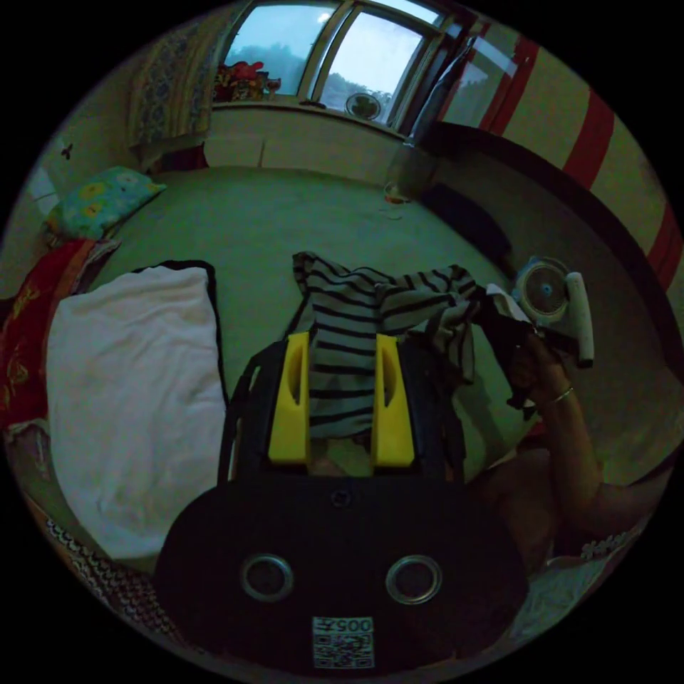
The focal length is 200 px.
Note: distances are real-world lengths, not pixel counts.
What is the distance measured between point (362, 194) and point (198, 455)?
1.570 meters

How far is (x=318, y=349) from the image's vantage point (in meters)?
0.387

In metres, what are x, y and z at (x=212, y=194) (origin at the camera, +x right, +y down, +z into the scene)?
(-0.677, -0.790, 0.700)

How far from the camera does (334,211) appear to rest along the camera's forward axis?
2.740ft

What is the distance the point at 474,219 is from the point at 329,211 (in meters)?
1.293

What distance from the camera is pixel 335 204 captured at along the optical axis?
896mm

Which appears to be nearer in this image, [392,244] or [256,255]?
[256,255]

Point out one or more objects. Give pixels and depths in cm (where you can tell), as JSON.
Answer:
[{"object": "red cloth", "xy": [28, 335]}, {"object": "pale green bed sheet", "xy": [285, 214], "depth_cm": 70.4}, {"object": "window", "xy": [335, 50]}]

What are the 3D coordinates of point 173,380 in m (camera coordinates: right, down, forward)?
(-0.257, 0.046, 0.233)

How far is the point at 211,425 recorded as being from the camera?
250 mm

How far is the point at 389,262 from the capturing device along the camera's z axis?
0.688 metres

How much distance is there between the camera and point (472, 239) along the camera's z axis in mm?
1276

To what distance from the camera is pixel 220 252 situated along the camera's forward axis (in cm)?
48.7

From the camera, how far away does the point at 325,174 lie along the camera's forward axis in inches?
51.71

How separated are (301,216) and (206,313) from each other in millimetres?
634

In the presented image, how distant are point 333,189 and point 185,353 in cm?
134.6

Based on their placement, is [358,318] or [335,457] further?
[358,318]

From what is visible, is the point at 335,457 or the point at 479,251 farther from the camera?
the point at 479,251
